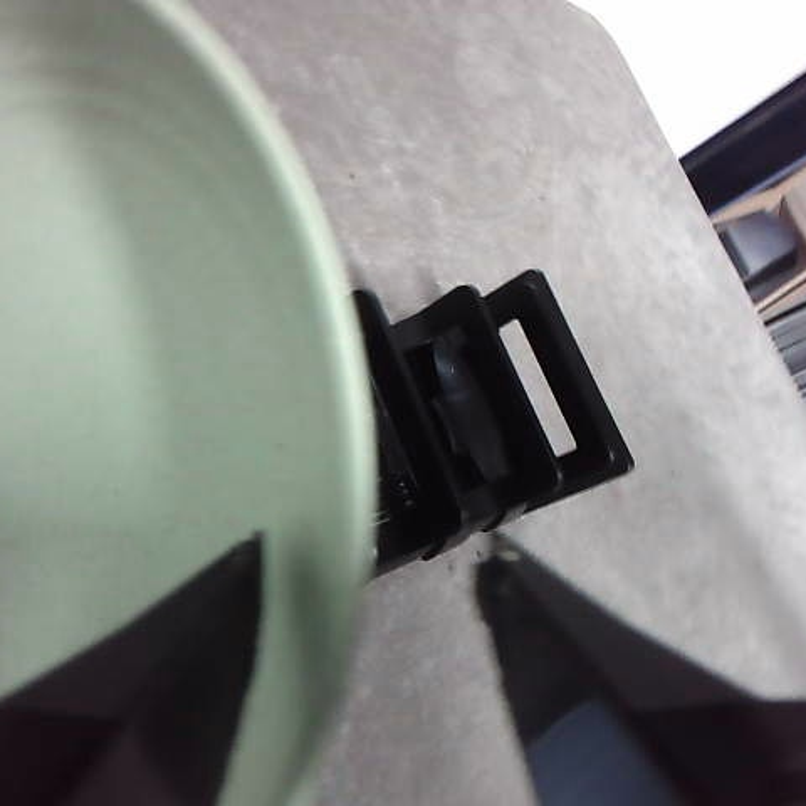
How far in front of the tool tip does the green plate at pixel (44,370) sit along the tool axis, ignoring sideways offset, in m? 0.062 m
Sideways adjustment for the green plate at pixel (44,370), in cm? left 7.7 cm
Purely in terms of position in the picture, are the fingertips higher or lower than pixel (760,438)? lower
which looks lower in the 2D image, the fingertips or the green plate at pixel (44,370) the fingertips
